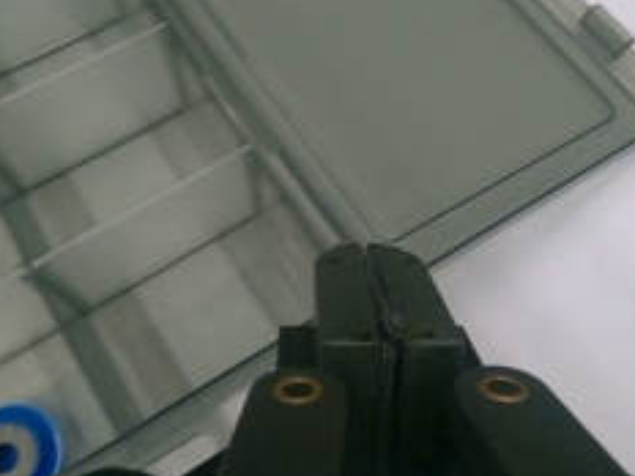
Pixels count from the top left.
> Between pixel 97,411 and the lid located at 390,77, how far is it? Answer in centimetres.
Just about 15 cm.
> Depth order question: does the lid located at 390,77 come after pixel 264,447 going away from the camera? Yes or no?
yes
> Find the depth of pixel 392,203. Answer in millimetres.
Estimated at 199 mm.
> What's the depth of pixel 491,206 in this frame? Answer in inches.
The camera is 8 in from pixel 491,206.
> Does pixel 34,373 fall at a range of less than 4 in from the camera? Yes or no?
no
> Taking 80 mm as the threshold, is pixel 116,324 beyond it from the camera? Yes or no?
yes
